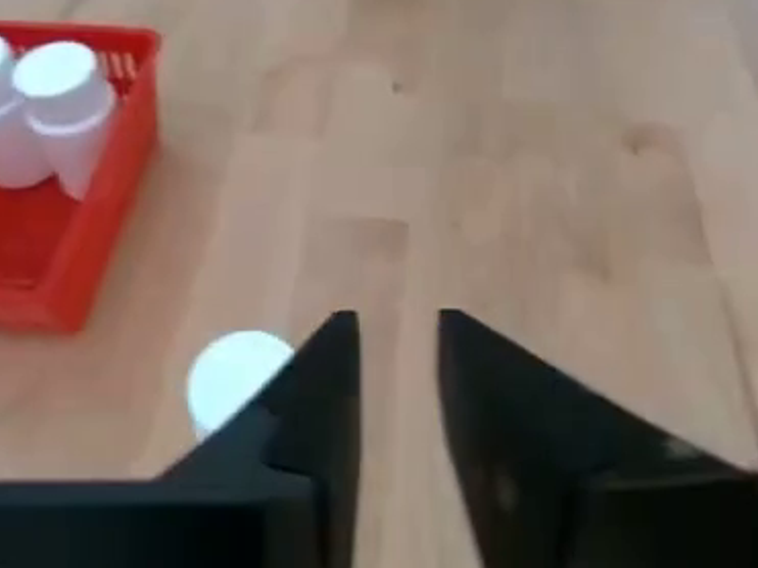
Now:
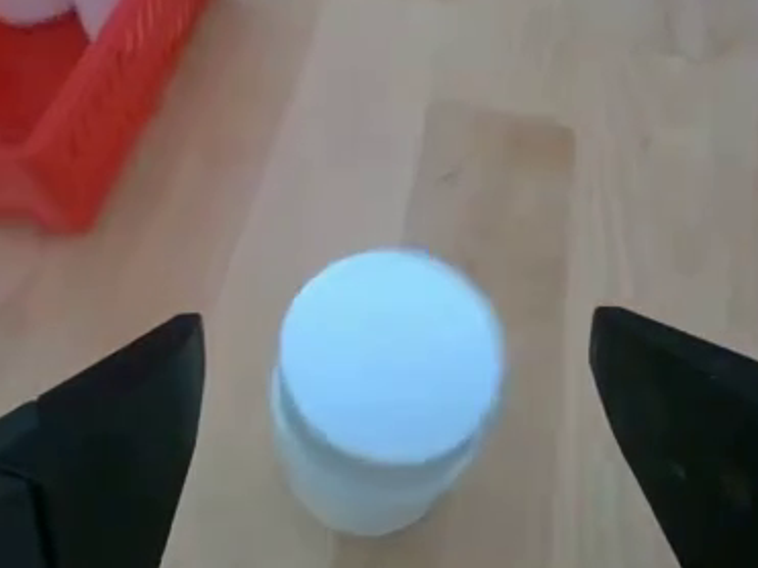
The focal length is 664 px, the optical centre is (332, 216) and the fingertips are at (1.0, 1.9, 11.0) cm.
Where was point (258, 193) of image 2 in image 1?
[192, 294]
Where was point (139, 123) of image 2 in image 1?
[108, 251]
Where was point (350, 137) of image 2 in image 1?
[254, 247]
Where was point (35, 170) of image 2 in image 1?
[46, 303]
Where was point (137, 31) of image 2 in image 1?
[102, 199]
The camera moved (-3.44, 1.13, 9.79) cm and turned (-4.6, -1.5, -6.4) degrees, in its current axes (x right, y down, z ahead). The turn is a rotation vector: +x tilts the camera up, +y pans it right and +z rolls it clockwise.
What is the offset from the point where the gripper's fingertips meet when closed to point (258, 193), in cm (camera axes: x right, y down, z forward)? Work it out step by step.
Same point in image 1: (192, 294)
Lens distortion: small
Corrected for the turn = (192, 294) rotated by (4.6, 1.5, 6.4) degrees = (206, 225)
Disparity in x = 206 - 258 = -52 px
Pixels from centre = 206 - 332 = -126 px
Depth = (focal length × move right - pixels from centre × move ahead) / disparity = (664 × (-3.44) - (-126) × 9.79) / (-52) = (-2284.16 - (-1233.54)) / (-52) = -1050.62 / (-52) = 20.2 cm
Right of the camera = (x - centre x) × depth / focal length = (258 - 332) × 20.2 / 664 = -2.3 cm
Down from the camera = (y - centre y) × depth / focal length = (193 - 216) × 20.2 / 664 = -0.7 cm
From the fingertips = (right, down, depth) - fingertips = (-2.3, -0.7, 20.2) - (1.0, 1.9, 11.0) = (-3.3, -2.6, 9.2) cm
Is that point where the fingertips would close? no
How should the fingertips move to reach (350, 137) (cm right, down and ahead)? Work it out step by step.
Same point in image 1: (254, 247)
Lens distortion: small
Corrected for the turn = (254, 247) rotated by (4.6, 1.5, 6.4) degrees = (272, 186)
Disparity in x = 272 - 350 = -78 px
Pixels from centre = 272 - 332 = -60 px
Depth = (focal length × move right - pixels from centre × move ahead) / disparity = (664 × (-3.44) - (-60) × 9.79) / (-78) = (-2284.16 - (-587.4)) / (-78) = -1696.76 / (-78) = 21.8 cm
Right of the camera = (x - centre x) × depth / focal length = (350 - 332) × 21.8 / 664 = 0.6 cm
Down from the camera = (y - centre y) × depth / focal length = (137 - 216) × 21.8 / 664 = -2.6 cm
From the fingertips = (right, down, depth) - fingertips = (0.6, -2.6, 21.8) - (1.0, 1.9, 11.0) = (-0.4, -4.5, 10.8) cm
Is that point where the fingertips would close? no
